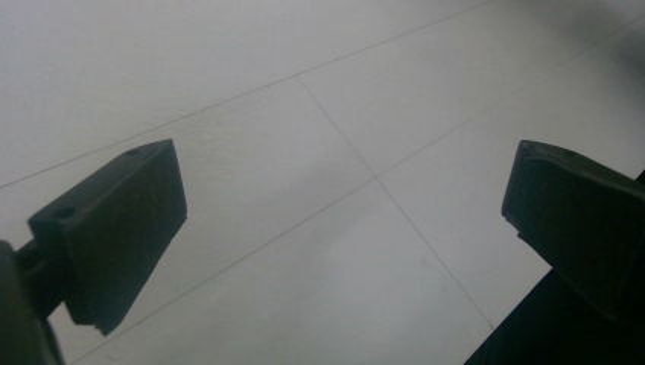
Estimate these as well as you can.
Estimate how far from the lens the point at <297, 90> is. Use cm. Roughly is fine. Return JSON.
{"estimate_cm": 23}

How far does the camera sit from the point at <111, 84> in cm? Roughly is fine. Return JSON.
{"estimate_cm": 20}

How far does the point at <495, 327> lie from the point of view of this shot in cm? Roughly is fine. Return JSON.
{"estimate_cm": 18}

Camera distance of the point at <578, 25> in cm? Roughly is fine. Return JSON.
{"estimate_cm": 34}

how far away is the point at <200, 82> from the camera in this shot
Use cm. Roughly is fine. Return JSON.
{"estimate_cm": 21}

Work out how far the point at <355, 332> is from the camera's viewpoint. Use cm. Roughly is fine. Return JSON.
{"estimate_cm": 17}

Give me the range from the camera to the point at <542, 166>. Use cm. Roughly is fine. Return JSON.
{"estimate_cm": 8}

